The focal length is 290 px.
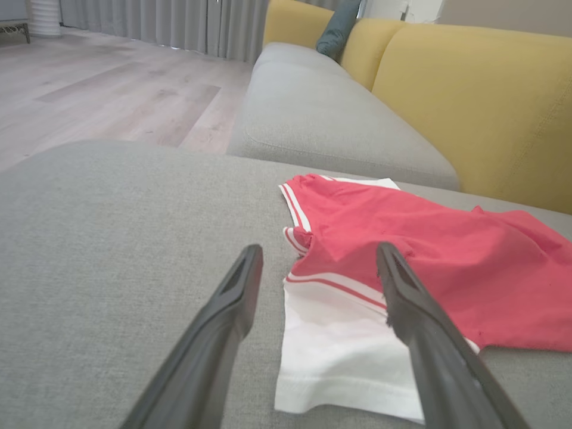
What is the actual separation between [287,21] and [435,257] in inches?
109.21

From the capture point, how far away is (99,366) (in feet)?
0.56

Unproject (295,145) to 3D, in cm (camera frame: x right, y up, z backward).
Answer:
(2.2, 14.4, -61.6)

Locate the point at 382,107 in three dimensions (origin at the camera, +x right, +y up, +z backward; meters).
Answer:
(0.357, 0.395, -1.053)

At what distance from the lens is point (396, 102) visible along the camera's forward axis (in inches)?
47.36

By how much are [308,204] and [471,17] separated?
151.7cm

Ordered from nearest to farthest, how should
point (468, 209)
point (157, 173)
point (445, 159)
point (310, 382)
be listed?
point (310, 382) < point (157, 173) < point (468, 209) < point (445, 159)

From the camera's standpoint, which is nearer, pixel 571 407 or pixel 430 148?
pixel 571 407

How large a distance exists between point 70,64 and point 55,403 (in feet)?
8.35

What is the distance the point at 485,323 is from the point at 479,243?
0.07 meters

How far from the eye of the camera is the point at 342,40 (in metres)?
2.14

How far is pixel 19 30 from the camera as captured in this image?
2409 millimetres

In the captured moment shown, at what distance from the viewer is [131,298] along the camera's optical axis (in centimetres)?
20.7

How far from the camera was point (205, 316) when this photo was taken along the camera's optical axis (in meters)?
0.07

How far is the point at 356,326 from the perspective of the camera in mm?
205

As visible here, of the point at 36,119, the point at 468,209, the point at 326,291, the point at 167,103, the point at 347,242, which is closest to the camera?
the point at 347,242

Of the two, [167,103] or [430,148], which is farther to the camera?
[167,103]

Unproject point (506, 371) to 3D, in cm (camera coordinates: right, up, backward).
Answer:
(16.5, -11.8, -19.2)

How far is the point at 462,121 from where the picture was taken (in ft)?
2.50

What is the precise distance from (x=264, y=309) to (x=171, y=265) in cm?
8.2

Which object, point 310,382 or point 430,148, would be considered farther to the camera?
point 430,148

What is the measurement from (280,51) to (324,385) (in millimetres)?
2067

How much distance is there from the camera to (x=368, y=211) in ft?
1.02
